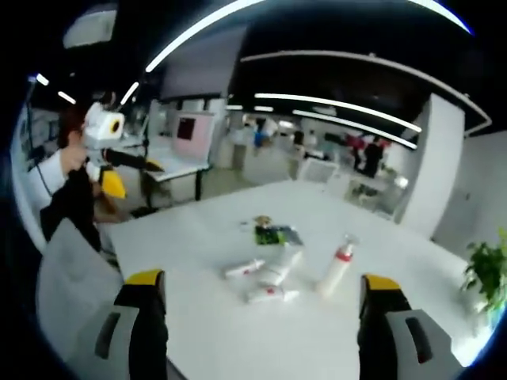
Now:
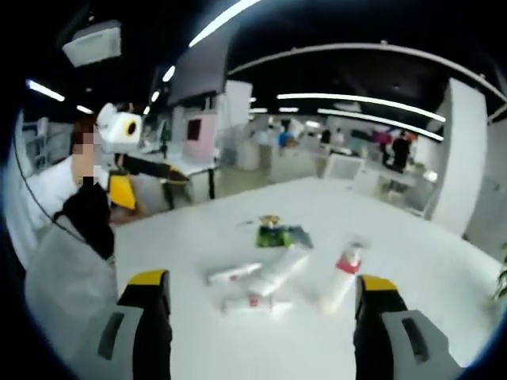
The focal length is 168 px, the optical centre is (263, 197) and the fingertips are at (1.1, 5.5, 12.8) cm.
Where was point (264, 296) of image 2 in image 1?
[277, 286]
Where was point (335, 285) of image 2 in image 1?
[331, 273]
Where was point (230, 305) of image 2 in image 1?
[251, 295]
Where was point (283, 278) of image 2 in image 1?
[287, 270]
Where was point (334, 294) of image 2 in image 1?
[330, 281]
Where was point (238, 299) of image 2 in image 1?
[254, 289]
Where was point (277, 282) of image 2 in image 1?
[283, 274]
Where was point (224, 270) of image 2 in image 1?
[238, 265]
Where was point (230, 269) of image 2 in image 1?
[243, 264]
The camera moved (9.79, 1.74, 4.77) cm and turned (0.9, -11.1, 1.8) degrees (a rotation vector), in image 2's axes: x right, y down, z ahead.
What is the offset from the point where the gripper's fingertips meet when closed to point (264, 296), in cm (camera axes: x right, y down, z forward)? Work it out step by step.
Same point in image 1: (277, 286)
Lens distortion: large, but it has little effect on this depth
Corrected for the turn = (277, 286) rotated by (-0.9, 11.1, -1.8) degrees = (314, 292)
Shift in x = 314 − 264 = 50 px
Pixels from centre = 314 − 263 = 51 px
Depth = (focal length × move right − pixels from centre × move ahead) ÷ shift = (168 × 9.79 − 51 × 4.77) ÷ 50 = (1644.72 − 243.27) ÷ 50 = 1401.45 ÷ 50 = 28.0 cm
Right of the camera ≈ 0.3 cm
Down from the camera ≈ 18.8 cm
From the fingertips = (right, down, depth) − fingertips = (0.3, 18.8, 28.0) − (1.1, 5.5, 12.8) = (-0.8, 13.3, 15.2) cm
If I closed now, would that point be between the fingertips? no
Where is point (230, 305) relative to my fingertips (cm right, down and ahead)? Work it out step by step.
Same point in image 1: (251, 295)
Lens distortion: too large to triangulate
Estimated depth ≈ 24.3 cm
Right of the camera ≈ -5.7 cm
Down from the camera ≈ 18.7 cm
From the fingertips = (right, down, depth) − fingertips = (-5.7, 18.7, 24.3) − (1.1, 5.5, 12.8) = (-6.8, 13.2, 11.5) cm
If I closed now, would that point be between the fingertips? no
